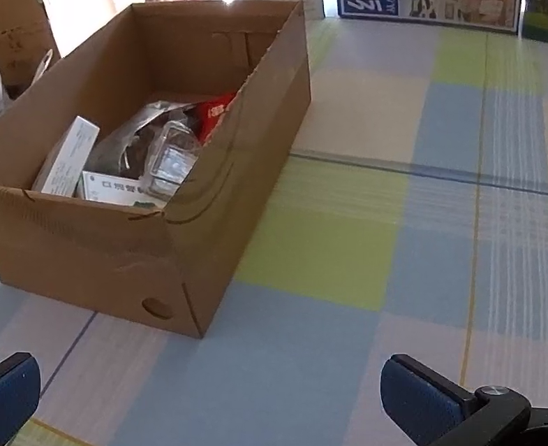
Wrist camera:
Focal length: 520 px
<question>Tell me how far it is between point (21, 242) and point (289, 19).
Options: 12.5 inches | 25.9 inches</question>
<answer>12.5 inches</answer>
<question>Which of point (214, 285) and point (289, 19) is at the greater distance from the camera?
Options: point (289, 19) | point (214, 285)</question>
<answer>point (289, 19)</answer>
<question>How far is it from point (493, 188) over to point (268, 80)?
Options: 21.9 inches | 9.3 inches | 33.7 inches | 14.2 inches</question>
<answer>9.3 inches</answer>
